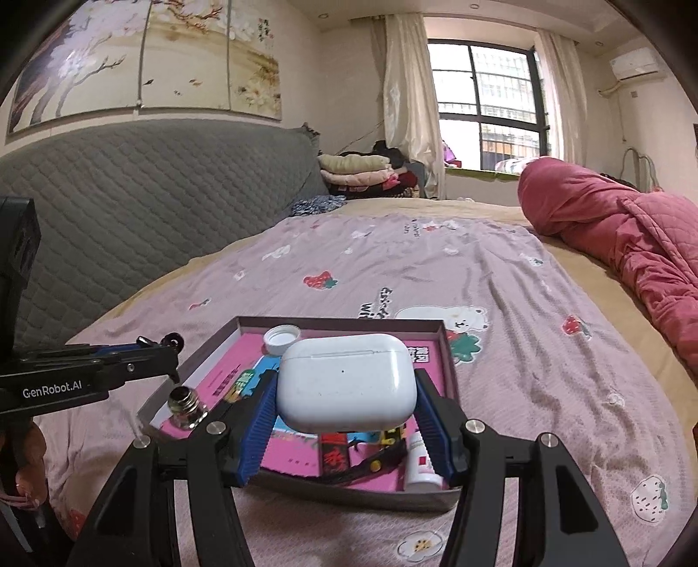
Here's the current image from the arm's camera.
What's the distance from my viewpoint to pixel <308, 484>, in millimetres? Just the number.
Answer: 147
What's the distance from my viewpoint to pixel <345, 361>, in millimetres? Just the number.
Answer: 107
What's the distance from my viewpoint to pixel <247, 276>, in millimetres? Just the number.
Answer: 601
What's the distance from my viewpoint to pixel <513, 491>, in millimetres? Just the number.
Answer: 142
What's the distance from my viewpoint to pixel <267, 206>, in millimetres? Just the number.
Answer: 1188
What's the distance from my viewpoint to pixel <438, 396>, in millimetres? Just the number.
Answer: 91
